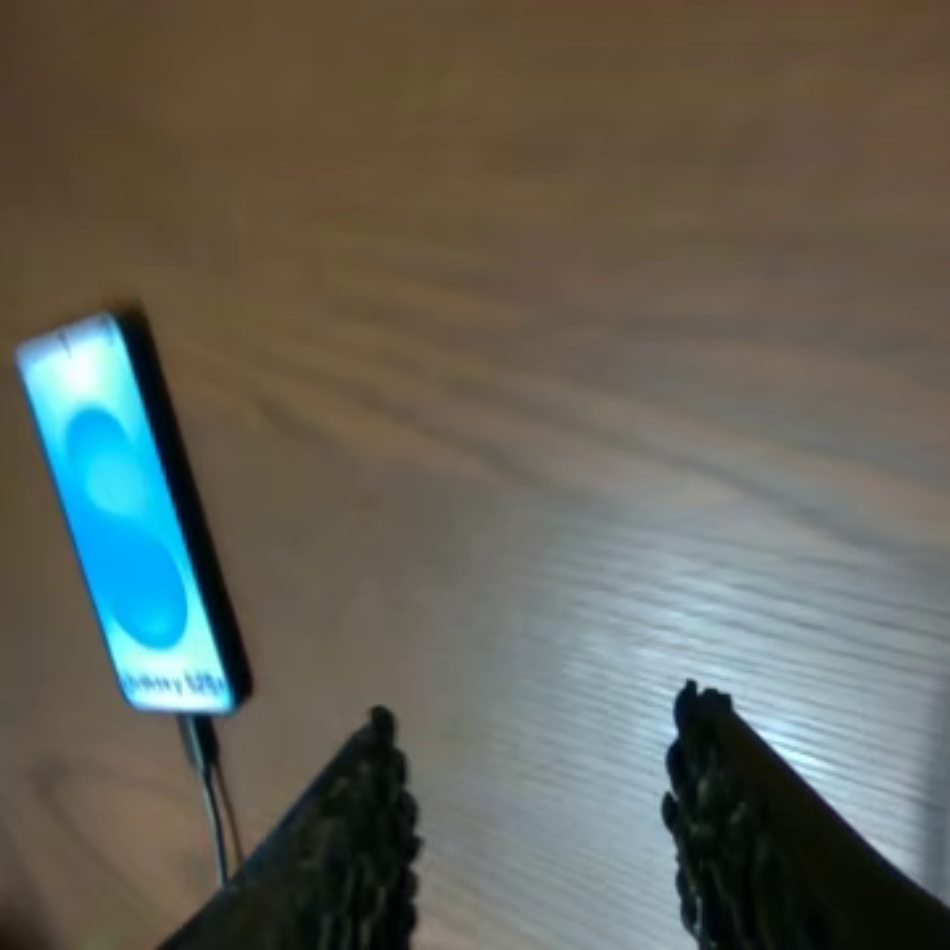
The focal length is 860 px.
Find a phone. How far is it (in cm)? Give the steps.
Pixel: (88, 365)
Opposite edges: (76, 324), (195, 712)
Span in pixels = sqrt((195 - 76)**2 + (712 - 324)**2) = 406 px
Actual span ~ 16.1 cm
Distance = focal length * actual span / span in pixels = 860 * 16.1 / 406 = 34.1 cm
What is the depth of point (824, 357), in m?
0.208
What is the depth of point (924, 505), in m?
0.205
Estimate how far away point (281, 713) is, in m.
0.336
